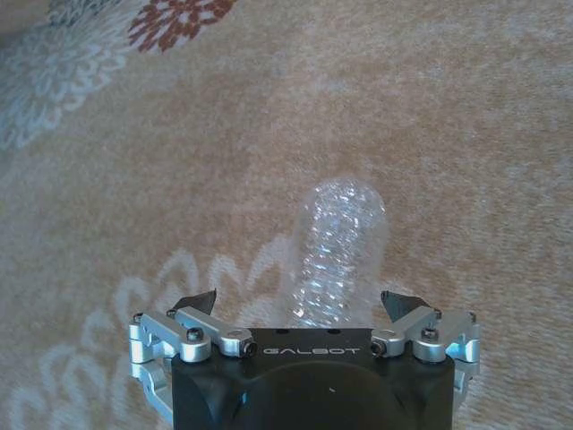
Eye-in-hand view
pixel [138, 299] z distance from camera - 32 cm
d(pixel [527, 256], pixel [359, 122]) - 18 cm
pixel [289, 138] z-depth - 35 cm
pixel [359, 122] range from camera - 33 cm
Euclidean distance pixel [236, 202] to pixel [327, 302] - 13 cm
